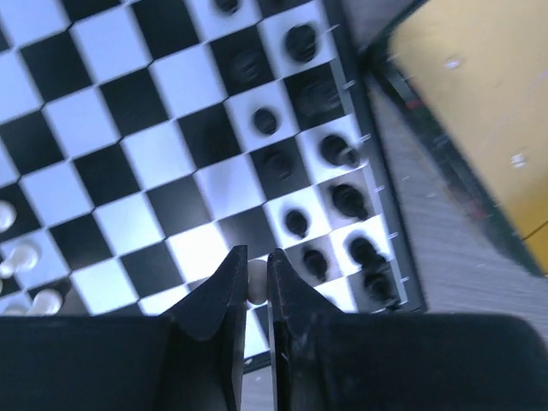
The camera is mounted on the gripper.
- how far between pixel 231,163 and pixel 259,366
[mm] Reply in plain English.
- distance from pixel 231,163 to pixel 259,366 is roughly 139 mm
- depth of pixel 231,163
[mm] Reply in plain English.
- The depth of pixel 231,163 is 214 mm.
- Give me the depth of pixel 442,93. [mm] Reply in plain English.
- Pixel 442,93 sits 226 mm from the camera.
